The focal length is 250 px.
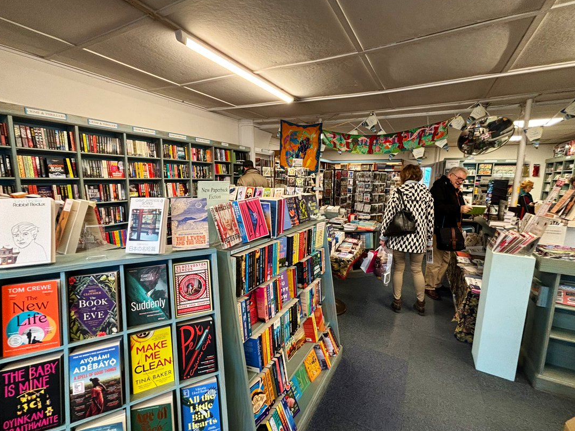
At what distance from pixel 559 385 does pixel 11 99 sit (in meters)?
6.00

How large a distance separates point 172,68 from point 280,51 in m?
1.47

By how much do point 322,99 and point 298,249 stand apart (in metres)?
3.03

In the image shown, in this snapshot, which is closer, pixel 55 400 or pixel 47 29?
pixel 55 400

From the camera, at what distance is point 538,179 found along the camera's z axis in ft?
26.0

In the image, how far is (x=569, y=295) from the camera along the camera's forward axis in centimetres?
198

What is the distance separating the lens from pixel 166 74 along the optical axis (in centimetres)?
326

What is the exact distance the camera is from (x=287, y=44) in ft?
7.78

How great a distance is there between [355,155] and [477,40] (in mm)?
8088

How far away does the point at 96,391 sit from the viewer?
0.96 metres

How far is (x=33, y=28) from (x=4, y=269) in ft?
8.87

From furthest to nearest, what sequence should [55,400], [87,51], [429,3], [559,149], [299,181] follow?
[559,149]
[299,181]
[87,51]
[429,3]
[55,400]

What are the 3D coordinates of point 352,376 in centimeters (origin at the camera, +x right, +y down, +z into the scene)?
(59, 145, 221)

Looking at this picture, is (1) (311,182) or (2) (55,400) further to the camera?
(1) (311,182)

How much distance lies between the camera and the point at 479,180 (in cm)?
823

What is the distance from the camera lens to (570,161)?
6.33 meters

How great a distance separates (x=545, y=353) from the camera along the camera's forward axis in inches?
78.9

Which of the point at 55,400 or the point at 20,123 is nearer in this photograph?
the point at 55,400

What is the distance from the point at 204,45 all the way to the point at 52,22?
1269 mm

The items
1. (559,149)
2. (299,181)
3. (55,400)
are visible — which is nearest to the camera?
(55,400)

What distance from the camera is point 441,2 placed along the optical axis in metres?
1.73

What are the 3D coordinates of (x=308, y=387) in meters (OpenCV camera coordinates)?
(0.17, 1.36, 1.94)

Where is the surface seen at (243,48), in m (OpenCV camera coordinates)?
(-0.44, -1.69, 2.49)
